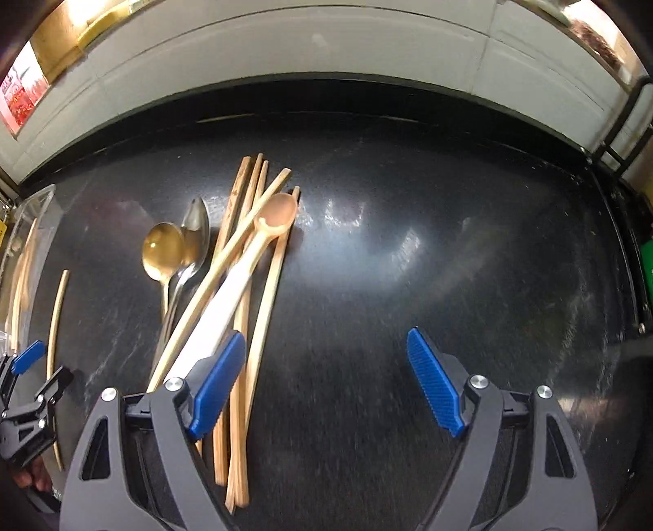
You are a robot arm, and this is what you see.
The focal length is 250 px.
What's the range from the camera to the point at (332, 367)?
132 mm
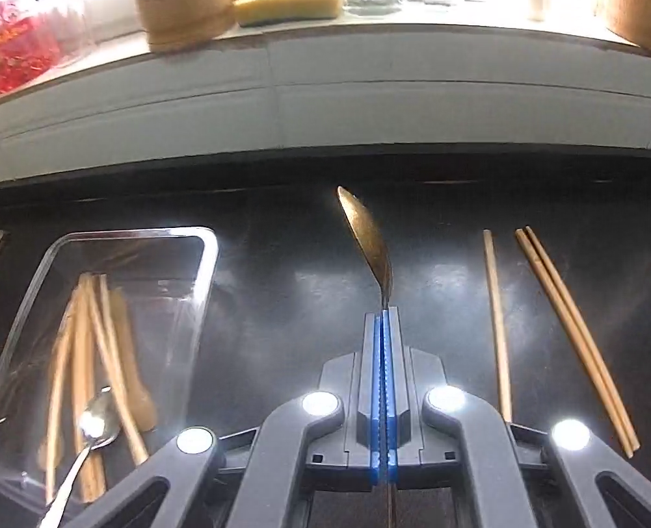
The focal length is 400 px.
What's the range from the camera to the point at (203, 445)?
71 mm
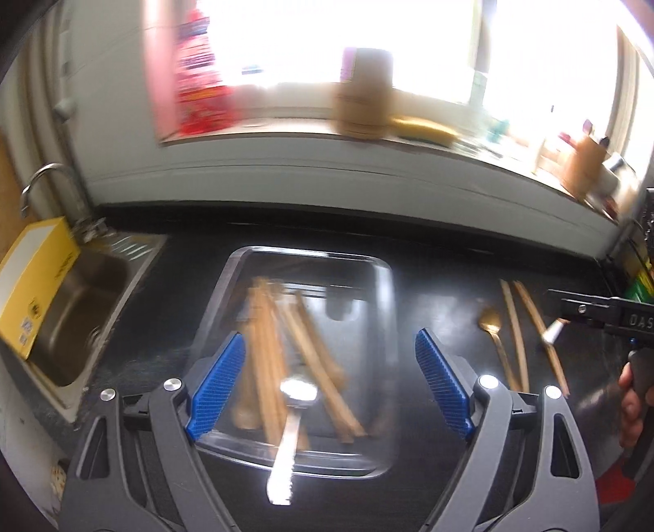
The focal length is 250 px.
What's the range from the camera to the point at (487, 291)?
370 mm
